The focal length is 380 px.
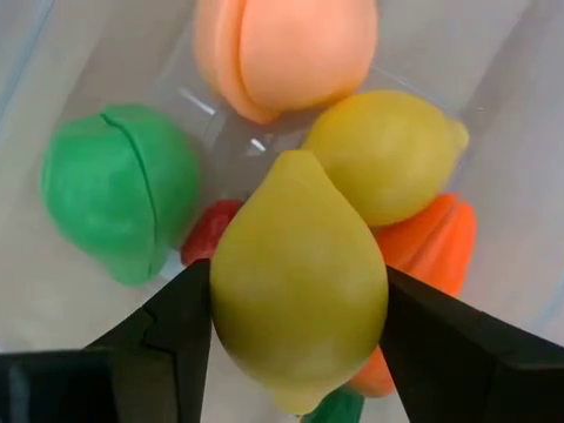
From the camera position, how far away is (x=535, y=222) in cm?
15.7

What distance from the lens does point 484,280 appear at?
158mm

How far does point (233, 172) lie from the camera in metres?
0.15

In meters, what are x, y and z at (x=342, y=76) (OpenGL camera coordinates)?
(0.017, 0.038, -0.109)

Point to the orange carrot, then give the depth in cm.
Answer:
(432, 246), 11.1 cm

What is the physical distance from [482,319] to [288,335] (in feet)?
0.12

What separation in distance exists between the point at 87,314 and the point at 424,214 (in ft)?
0.43

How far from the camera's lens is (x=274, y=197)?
86 millimetres

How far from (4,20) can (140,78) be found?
0.192 ft

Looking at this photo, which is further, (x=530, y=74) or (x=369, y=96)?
(x=530, y=74)

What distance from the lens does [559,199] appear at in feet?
0.52

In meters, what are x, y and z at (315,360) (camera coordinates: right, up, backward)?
(0.007, -0.031, -0.078)

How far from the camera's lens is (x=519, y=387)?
0.06 m

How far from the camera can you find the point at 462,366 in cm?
7.2

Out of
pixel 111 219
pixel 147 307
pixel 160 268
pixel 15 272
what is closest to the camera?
pixel 147 307

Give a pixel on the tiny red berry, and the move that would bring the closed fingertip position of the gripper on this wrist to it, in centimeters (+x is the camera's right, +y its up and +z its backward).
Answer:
[209,233], offset (-2.5, 1.3, -0.7)

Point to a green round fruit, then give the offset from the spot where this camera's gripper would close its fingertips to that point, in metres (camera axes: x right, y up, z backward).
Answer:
(115, 187), offset (-0.048, 0.026, 0.009)

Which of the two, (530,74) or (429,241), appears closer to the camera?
(429,241)

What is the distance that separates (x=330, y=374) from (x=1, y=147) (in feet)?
0.49

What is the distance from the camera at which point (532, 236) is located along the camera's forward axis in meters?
0.16
